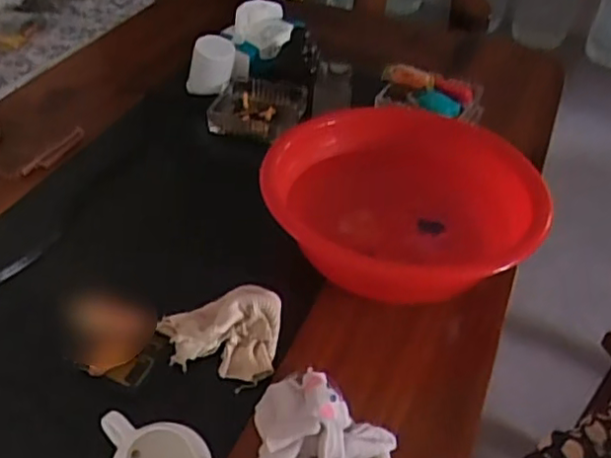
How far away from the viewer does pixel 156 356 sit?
63.9cm

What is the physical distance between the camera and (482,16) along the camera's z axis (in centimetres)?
167.9

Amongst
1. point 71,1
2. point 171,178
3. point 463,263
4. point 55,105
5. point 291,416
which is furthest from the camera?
point 71,1

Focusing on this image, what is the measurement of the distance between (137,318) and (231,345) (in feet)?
0.370

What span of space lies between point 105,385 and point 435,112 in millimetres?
526

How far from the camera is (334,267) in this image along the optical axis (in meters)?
0.675

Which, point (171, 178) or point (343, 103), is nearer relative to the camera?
point (171, 178)

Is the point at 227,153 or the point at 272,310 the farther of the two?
the point at 227,153

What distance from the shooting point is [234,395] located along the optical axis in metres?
0.618

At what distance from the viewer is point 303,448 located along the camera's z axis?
543 millimetres

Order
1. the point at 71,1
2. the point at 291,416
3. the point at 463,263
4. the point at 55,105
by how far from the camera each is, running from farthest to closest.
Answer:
the point at 71,1 > the point at 55,105 > the point at 463,263 > the point at 291,416

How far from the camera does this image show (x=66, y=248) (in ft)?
2.631

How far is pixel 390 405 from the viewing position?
0.617m

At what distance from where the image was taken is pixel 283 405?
1.927 feet

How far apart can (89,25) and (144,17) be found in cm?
43.1

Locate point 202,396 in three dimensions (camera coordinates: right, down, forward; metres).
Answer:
(-0.096, 0.156, 0.617)

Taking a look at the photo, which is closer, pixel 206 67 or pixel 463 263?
pixel 463 263

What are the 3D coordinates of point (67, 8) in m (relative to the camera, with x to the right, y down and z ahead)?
(-0.578, -0.537, 1.589)

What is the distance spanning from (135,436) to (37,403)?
0.414ft

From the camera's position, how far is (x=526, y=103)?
103.9cm

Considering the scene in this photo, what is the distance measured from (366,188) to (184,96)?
1.336 ft

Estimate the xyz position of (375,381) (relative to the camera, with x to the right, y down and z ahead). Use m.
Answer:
(0.066, 0.145, 0.635)

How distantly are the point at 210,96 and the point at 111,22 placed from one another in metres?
0.703
